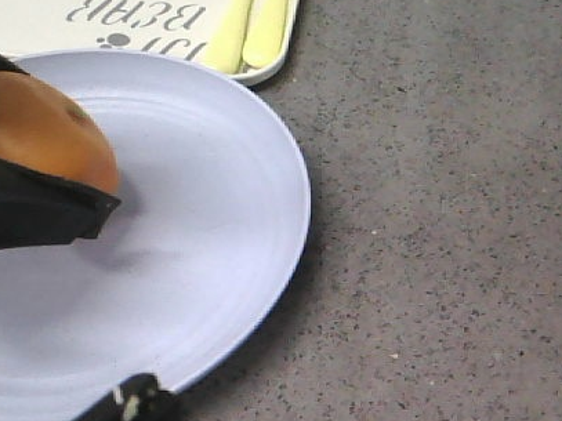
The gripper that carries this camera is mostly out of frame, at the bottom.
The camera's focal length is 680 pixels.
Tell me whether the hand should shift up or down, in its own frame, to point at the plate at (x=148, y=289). down
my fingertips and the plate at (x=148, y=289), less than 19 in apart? yes
